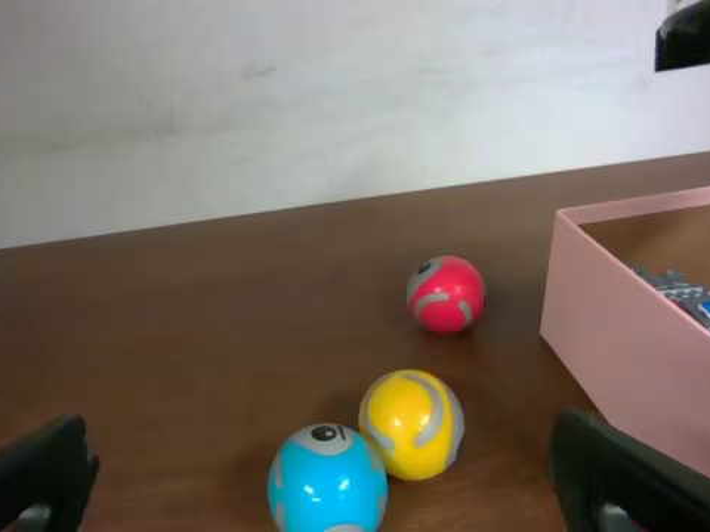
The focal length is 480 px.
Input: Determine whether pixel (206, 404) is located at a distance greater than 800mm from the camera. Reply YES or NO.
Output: NO.
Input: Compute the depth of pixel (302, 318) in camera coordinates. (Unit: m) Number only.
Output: 0.416
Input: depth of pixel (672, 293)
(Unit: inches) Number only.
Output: 11.4
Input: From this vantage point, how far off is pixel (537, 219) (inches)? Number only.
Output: 20.7
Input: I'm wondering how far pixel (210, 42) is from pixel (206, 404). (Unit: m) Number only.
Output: 0.395
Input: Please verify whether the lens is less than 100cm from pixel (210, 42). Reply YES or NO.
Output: YES.
